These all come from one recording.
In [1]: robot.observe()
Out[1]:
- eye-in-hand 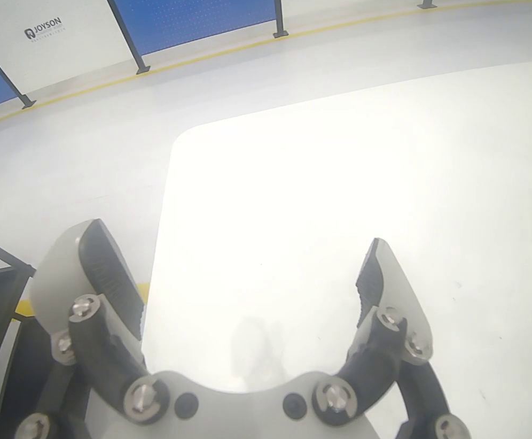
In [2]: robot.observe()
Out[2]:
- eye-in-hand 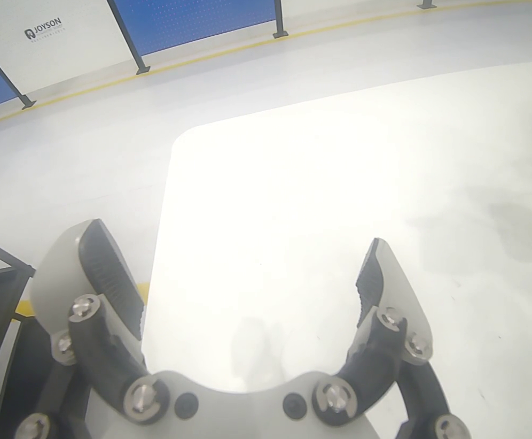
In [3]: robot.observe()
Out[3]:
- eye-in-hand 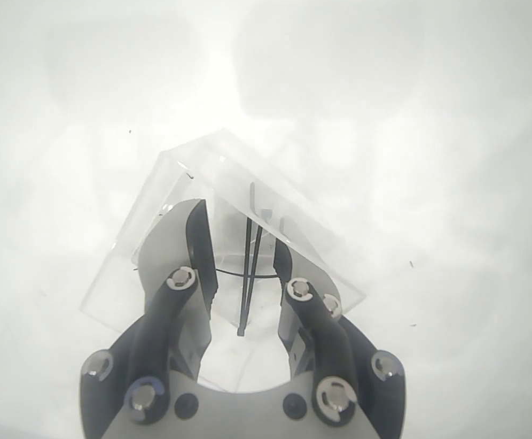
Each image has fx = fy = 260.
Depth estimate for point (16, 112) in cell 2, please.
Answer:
From the lens, point (16, 112) in cell 2 is about 278cm away.
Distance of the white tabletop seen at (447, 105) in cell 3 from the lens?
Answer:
The white tabletop seen at (447, 105) in cell 3 lies at roughly 12cm from the camera.
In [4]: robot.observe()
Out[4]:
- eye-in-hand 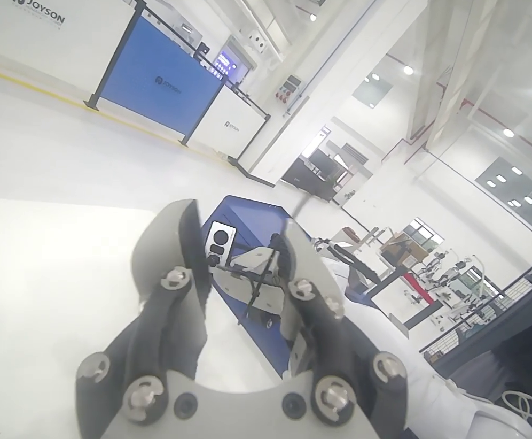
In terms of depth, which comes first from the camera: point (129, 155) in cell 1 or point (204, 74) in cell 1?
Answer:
In the depth comparison of point (129, 155) in cell 1 and point (204, 74) in cell 1, the closer one is point (129, 155) in cell 1.
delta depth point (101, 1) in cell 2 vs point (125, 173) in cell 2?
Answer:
Relative to point (125, 173) in cell 2, point (101, 1) in cell 2 is further back by 49cm.
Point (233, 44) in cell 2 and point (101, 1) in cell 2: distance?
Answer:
The distance of point (233, 44) in cell 2 from point (101, 1) in cell 2 is about 128cm.
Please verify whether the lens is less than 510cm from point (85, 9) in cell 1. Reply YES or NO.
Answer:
YES
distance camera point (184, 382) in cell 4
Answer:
Along the camera's viewing axis, point (184, 382) in cell 4 is 6cm out.
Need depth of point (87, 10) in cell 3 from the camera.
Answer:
The scene depth at point (87, 10) in cell 3 is 10cm.
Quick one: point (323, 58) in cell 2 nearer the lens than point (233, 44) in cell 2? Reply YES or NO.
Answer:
YES
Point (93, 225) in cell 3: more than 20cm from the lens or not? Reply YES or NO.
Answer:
NO
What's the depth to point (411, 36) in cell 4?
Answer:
The camera is separated from point (411, 36) in cell 4 by 501cm.
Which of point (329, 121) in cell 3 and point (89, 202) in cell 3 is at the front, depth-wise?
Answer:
Measured from the camera, the closer of point (329, 121) in cell 3 and point (89, 202) in cell 3 is point (329, 121) in cell 3.
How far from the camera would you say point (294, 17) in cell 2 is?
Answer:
The distance from the camera to point (294, 17) in cell 2 is 260cm.
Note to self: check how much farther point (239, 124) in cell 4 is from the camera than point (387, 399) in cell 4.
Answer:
Seen from the camera, point (239, 124) in cell 4 lies further off than point (387, 399) in cell 4 by about 428cm.
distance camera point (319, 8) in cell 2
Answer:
The distance between the lens and point (319, 8) in cell 2 is 255cm.
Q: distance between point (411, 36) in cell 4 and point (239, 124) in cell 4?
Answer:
Point (411, 36) in cell 4 and point (239, 124) in cell 4 are 384cm apart.
